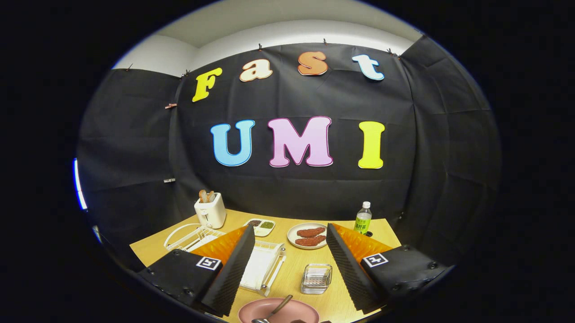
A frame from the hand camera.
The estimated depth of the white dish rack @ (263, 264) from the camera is 0.394 m.
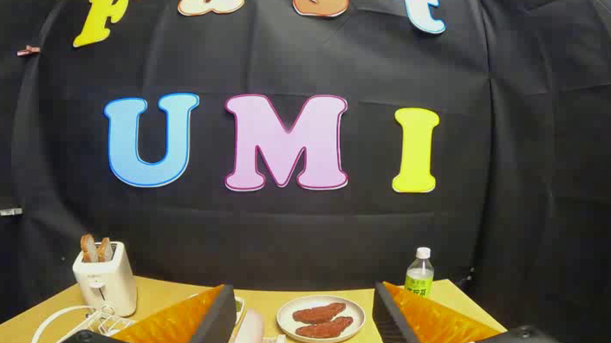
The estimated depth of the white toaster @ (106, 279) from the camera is 0.458 m.
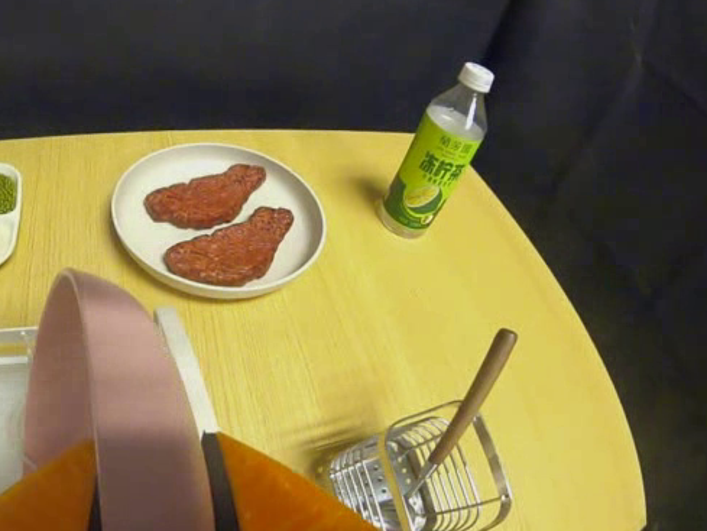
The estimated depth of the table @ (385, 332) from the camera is 0.409 m.
